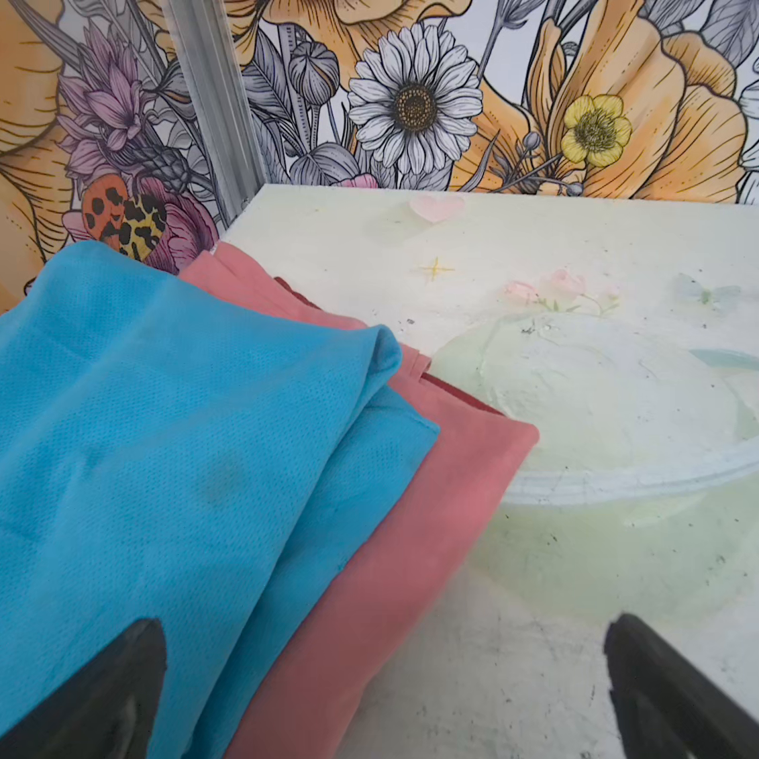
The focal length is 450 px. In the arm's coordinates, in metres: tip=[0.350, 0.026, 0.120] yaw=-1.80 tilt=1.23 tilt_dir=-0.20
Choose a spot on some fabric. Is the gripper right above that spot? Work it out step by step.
Fabric: at (87, 476)
Spot straight below the gripper: (403, 742)
Gap right in the picture ≈ -0.102 m
Gap up in the picture ≈ 0.058 m
Picture right, in the arm's axes = (cos(yaw), sin(yaw)) = (cos(-1.80), sin(-1.80)) = (-0.227, -0.974)
Picture up, in the arm's axes = (-sin(yaw), cos(yaw)) = (0.974, -0.227)
Move = gap right · picture right + gap up · picture up = -0.102 · (-0.227, -0.974) + 0.058 · (0.974, -0.227) = (0.080, 0.086) m
New position = tip + move = (0.350, 0.026) + (0.080, 0.086) = (0.430, 0.112) m
Length of the move = √(0.080² + 0.086²) = 0.117 m
Lined up (within 0.02 m)? 0.117 ≥ 0.02, so no
